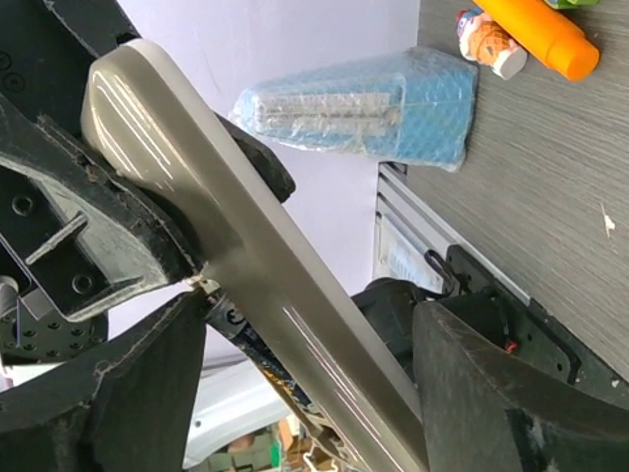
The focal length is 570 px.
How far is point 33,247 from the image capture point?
0.572 feet

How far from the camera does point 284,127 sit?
519 mm

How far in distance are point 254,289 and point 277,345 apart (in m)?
0.016

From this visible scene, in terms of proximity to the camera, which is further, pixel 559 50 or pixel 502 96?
pixel 502 96

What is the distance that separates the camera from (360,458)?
0.470ft

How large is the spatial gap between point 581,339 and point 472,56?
0.244 metres

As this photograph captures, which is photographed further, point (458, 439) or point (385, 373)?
point (385, 373)

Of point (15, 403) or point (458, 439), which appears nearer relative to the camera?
point (15, 403)

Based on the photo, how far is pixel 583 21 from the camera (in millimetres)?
385

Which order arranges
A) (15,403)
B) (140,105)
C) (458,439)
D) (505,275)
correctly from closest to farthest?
(15,403) < (458,439) < (140,105) < (505,275)

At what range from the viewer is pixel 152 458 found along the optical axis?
99mm

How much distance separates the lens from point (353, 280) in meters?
0.850

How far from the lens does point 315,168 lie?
29.72 inches

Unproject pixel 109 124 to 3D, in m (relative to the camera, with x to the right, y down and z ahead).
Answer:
(-0.046, -0.025, 0.127)

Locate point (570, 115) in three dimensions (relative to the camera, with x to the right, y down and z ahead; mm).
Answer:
(187, -88, 410)

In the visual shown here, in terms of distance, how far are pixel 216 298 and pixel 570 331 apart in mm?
382

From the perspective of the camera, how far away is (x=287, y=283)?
12.8 cm

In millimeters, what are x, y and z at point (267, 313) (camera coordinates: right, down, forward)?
(-11, 18, 133)

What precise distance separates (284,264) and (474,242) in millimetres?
469

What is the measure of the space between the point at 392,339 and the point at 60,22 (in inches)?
14.04

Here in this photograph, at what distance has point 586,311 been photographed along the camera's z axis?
0.421m

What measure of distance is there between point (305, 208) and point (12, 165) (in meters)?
0.636

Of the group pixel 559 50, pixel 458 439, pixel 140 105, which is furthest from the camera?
pixel 559 50
